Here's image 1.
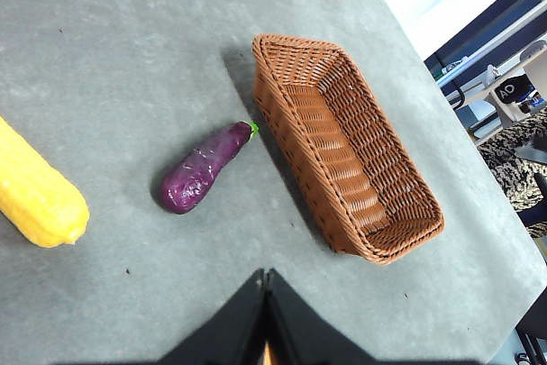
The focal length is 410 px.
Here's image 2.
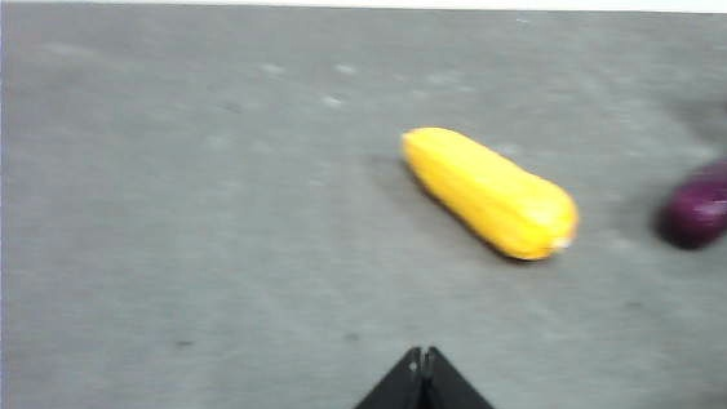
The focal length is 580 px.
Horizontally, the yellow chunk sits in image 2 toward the right.
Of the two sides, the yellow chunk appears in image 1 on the left.
